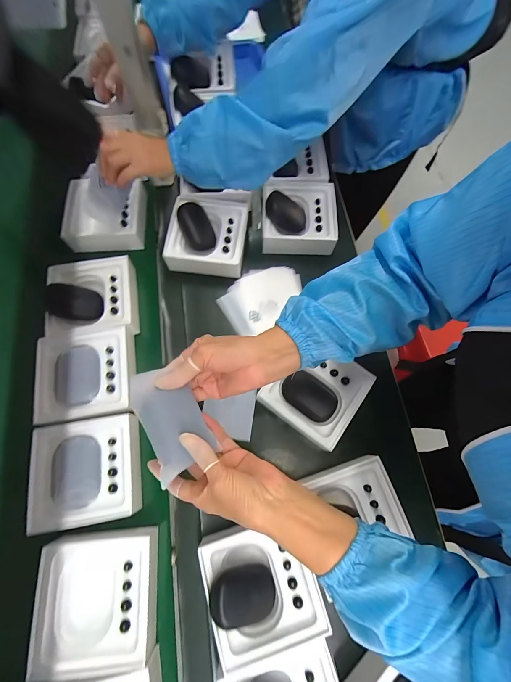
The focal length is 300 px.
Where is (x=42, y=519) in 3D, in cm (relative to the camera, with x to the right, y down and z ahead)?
(-28.2, 23.6, 39.3)

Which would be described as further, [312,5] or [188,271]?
[188,271]

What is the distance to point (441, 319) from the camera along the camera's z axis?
374 mm

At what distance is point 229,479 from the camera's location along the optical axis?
28.5 centimetres

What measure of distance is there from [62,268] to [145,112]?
30.3 cm

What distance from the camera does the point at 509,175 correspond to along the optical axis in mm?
222

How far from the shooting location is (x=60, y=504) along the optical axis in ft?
1.326

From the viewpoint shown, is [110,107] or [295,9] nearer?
[110,107]

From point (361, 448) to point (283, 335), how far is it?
0.597m

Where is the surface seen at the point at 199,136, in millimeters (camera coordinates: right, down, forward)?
(-80, -293, 426)

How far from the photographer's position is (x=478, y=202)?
24.4 centimetres

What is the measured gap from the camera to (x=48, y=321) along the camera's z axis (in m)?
0.481

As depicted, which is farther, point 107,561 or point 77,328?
point 77,328

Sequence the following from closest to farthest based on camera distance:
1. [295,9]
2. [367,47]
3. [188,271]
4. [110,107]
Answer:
[367,47] < [188,271] < [110,107] < [295,9]

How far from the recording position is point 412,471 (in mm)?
743

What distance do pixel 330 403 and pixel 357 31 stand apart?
0.492 metres

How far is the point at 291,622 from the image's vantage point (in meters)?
0.371

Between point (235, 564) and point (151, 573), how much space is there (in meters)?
0.114

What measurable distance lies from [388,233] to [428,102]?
1.687ft

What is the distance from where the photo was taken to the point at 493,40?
595 mm

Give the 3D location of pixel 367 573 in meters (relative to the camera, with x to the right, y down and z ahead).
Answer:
(0.093, 0.194, 0.248)

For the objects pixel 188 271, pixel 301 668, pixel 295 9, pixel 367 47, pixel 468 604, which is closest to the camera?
pixel 468 604

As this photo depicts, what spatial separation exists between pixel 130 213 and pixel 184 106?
0.766ft
